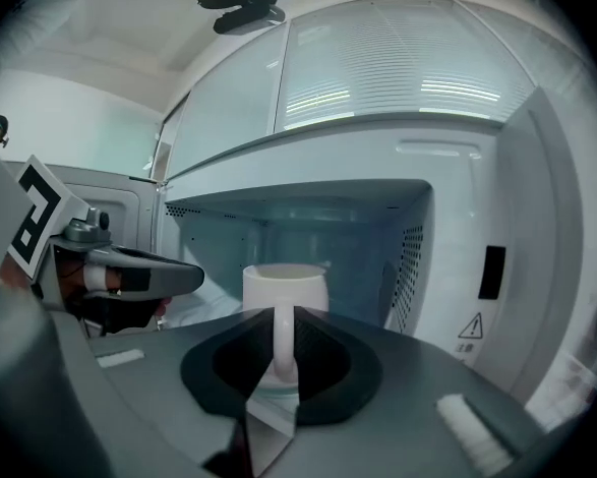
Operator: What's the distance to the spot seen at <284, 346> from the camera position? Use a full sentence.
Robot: The distance between the lens and the spot seen at <284, 346> is 9.1 centimeters.
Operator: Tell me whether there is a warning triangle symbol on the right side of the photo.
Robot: Yes, there is a warning triangle on the right side.
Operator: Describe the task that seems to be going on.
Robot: A mug is being put into or taken out of a microwave.
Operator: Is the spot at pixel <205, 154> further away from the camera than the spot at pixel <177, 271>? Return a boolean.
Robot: true
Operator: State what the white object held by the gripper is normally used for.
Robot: Holding drinks
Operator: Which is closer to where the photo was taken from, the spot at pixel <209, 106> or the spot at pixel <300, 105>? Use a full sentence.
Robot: Of the spot at pixel <209, 106> and the spot at pixel <300, 105>, the lower depth value goes to the spot at pixel <300, 105>.
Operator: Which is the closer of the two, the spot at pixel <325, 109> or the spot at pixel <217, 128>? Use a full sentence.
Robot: Weighing the spot at pixel <325, 109> against the spot at pixel <217, 128> for camera distance, the nearer is the spot at pixel <325, 109>.
